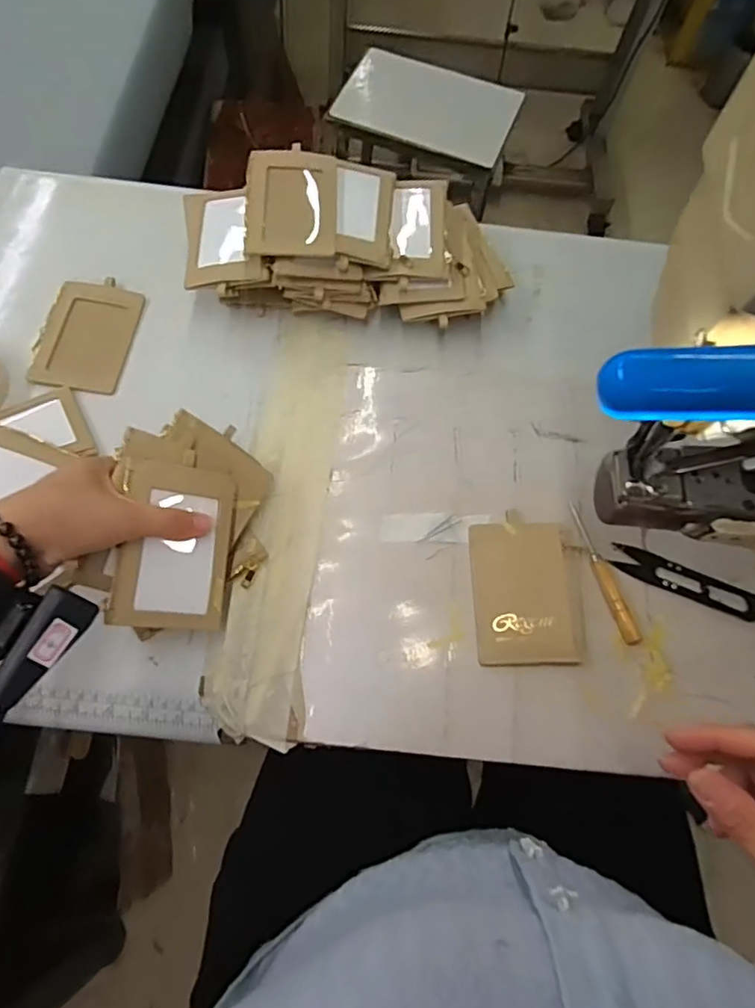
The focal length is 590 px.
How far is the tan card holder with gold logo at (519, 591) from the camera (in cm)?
45.5
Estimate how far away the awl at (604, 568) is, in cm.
46.4
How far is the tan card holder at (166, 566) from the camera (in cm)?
40.0
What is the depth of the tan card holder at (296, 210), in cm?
49.2
